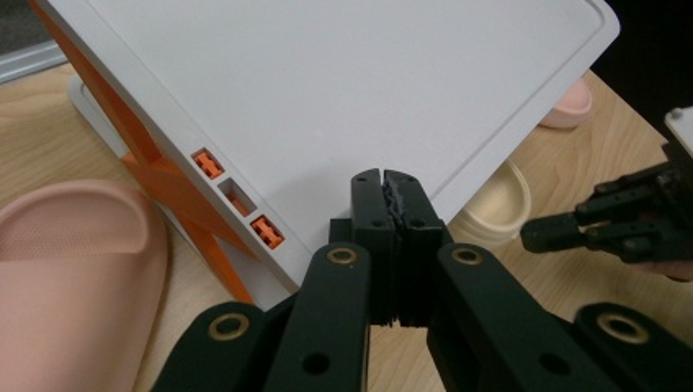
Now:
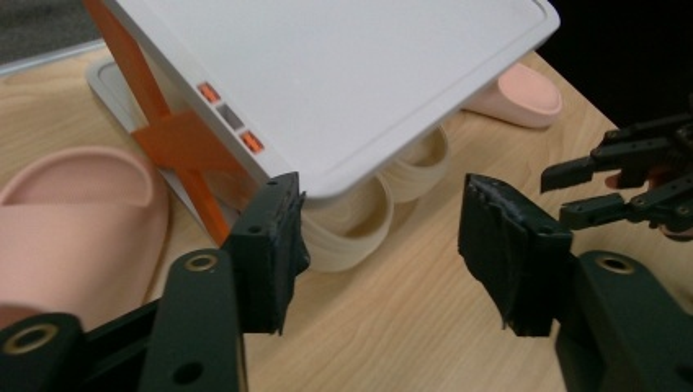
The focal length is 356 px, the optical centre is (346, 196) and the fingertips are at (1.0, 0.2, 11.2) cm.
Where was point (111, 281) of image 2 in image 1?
[103, 351]
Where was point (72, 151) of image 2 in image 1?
[54, 188]
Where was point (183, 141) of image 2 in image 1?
[179, 195]
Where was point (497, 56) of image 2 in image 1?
[554, 78]
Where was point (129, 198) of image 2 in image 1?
[122, 242]
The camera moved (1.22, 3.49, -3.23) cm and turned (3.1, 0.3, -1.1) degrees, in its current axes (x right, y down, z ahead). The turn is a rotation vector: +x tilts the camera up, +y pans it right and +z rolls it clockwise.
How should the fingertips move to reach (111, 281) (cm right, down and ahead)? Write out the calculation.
In image 1: (103, 351)
Lens distortion: small
Corrected for the turn = (103, 351) rotated by (-3.1, -0.3, 1.1) degrees = (91, 370)
Parallax in y = 370 - 281 = 89 px
Pixels from centre = 370 - 196 = 174 px
Depth = (focal length · move down - pixels from centre · move ahead) / parallax = (356 · 3.49 - 174 · (-3.23)) / 89 = (1242.44 - (-562.02)) / 89 = 1804.46 / 89 = 20.3 cm
Right of the camera ≈ -13.6 cm
Down from the camera ≈ 4.9 cm
From the fingertips = (right, down, depth) - fingertips = (-13.6, 4.9, 20.3) - (1.0, 0.2, 11.2) = (-14.6, 4.7, 9.1) cm
Between the fingers? no
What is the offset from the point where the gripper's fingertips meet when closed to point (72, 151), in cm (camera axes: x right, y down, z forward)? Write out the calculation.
In image 1: (54, 188)
Lens distortion: small
Corrected for the turn = (54, 188) rotated by (-3.1, -0.3, 1.1) degrees = (51, 202)
Parallax in y = 202 - 151 = 51 px
Pixels from centre = 202 - 196 = 6 px
Depth = (focal length · move down - pixels from centre · move ahead) / parallax = (356 · 3.49 - 6 · (-3.23)) / 51 = (1242.44 - (-19.38)) / 51 = 1261.82 / 51 = 24.7 cm
Right of the camera ≈ -19.2 cm
Down from the camera ≈ -3.2 cm
From the fingertips = (right, down, depth) - fingertips = (-19.2, -3.2, 24.7) - (1.0, 0.2, 11.2) = (-20.2, -3.4, 13.5) cm
Between the fingers? no
